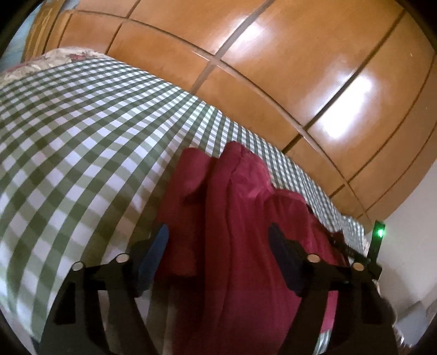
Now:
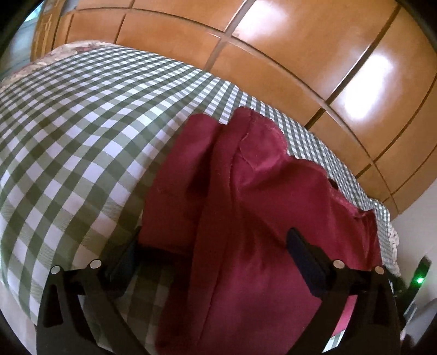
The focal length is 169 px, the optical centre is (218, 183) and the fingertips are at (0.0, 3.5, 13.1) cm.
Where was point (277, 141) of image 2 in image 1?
[262, 174]
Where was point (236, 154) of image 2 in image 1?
[229, 187]
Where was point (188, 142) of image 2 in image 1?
[185, 178]
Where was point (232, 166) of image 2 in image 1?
[226, 199]
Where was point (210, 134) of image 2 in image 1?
[204, 172]
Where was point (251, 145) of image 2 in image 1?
[241, 178]
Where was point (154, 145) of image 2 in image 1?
[151, 178]
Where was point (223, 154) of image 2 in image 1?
[217, 188]
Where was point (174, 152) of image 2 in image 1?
[171, 187]
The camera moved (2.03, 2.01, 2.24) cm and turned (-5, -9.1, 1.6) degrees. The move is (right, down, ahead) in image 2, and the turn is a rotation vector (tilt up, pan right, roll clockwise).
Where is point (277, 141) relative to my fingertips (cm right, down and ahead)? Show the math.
In image 1: (262, 174)
Lens distortion: too large to triangulate
Estimated depth ≈ 17.9 cm
Right of the camera ≈ 6.7 cm
Down from the camera ≈ -4.8 cm
Offset = (right, down, depth) − fingertips = (6.7, -4.8, 17.9) − (0.0, 3.5, 13.1) = (6.7, -8.3, 4.8) cm
Is that point where the fingertips would close? no
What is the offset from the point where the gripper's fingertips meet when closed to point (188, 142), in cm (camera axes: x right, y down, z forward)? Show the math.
In image 1: (185, 178)
Lens distortion: small
With the camera's turn undone = (185, 178) rotated by (5, 9.1, -1.6) degrees = (212, 164)
Parallax in x = 212 − 188 = 24 px
Pixels from centre = 212 − 218 = -6 px
Depth = (focal length × move right − pixels from centre × move ahead) ÷ parallax = (169 × 2.03 − (-6) × 2.24) ÷ 24 = (343.07 − (-13.44)) ÷ 24 = 356.51 ÷ 24 = 14.9 cm
Right of the camera = (x − centre x) × depth ÷ focal length = (188 − 218) × 14.9 ÷ 169 = -2.6 cm
Down from the camera = (y − centre y) × depth ÷ focal length = (142 − 183) × 14.9 ÷ 169 = -3.6 cm
Offset = (right, down, depth) − fingertips = (-2.6, -3.6, 14.9) − (0.0, 3.5, 13.1) = (-2.6, -7.1, 1.8) cm
Is that point where the fingertips would close? no
